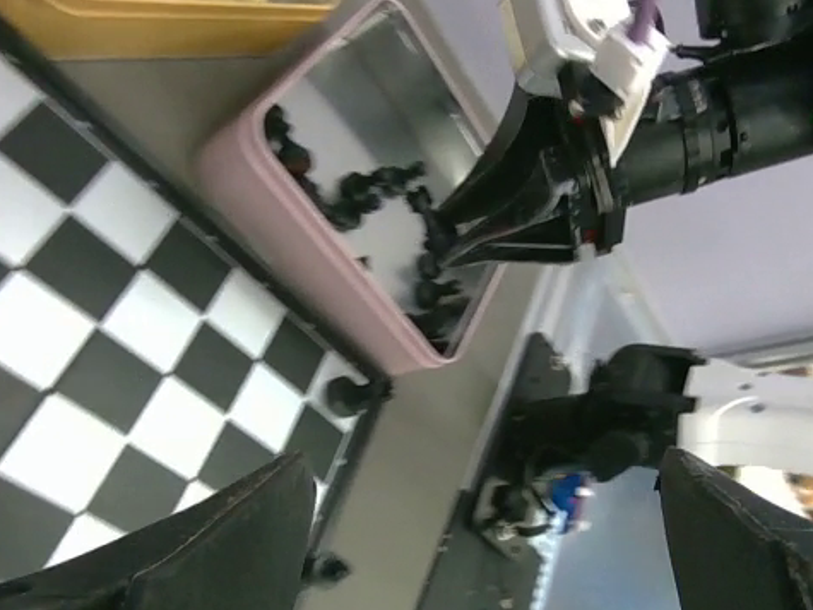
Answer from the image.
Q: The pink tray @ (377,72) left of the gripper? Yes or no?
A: Yes.
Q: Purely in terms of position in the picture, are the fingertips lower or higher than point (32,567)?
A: Higher.
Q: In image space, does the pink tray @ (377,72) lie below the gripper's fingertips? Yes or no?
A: No.
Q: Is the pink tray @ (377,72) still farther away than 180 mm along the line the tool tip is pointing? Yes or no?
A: Yes.
